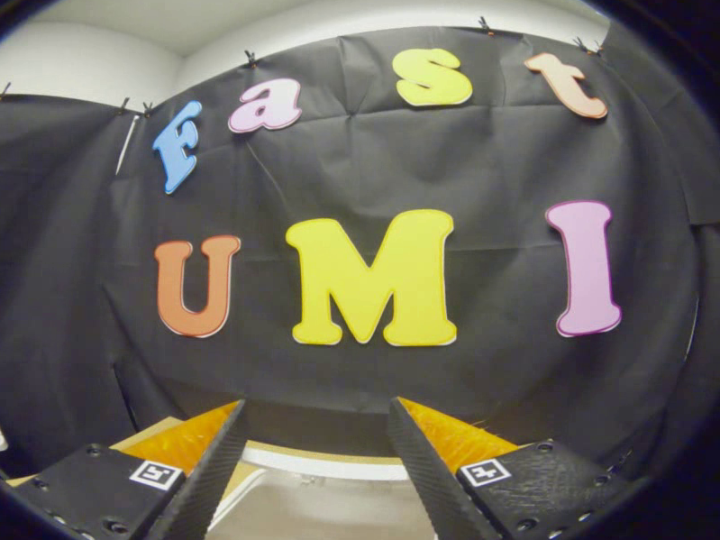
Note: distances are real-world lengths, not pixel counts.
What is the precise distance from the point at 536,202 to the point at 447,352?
384mm

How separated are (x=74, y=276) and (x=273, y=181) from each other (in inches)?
31.28

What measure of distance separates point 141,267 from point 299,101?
726mm

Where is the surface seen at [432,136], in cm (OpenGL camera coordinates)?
(16.4, 32.5, -55.2)

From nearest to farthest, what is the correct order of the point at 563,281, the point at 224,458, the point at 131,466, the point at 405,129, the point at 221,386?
the point at 131,466, the point at 224,458, the point at 563,281, the point at 405,129, the point at 221,386

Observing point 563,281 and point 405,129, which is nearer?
point 563,281

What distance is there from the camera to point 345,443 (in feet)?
1.911

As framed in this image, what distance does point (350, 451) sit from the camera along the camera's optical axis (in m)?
0.580

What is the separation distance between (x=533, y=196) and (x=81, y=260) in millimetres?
1310

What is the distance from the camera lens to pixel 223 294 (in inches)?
25.36

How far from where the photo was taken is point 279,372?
1.993ft

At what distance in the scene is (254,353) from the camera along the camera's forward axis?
622 mm

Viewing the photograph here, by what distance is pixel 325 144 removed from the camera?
60.7cm

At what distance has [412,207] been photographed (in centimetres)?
55.6

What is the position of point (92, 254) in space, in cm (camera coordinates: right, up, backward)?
(-92.1, 7.8, -68.4)

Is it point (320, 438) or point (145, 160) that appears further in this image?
point (145, 160)

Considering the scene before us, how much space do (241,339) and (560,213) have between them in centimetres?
77.5

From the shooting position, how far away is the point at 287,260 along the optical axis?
0.616 m

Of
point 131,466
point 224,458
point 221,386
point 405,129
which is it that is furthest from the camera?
point 221,386

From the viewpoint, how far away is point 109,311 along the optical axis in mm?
715

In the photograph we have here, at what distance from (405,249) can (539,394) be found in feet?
1.489

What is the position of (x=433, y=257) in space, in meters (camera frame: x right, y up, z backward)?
(0.142, 0.028, -0.541)

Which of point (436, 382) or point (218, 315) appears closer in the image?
point (436, 382)
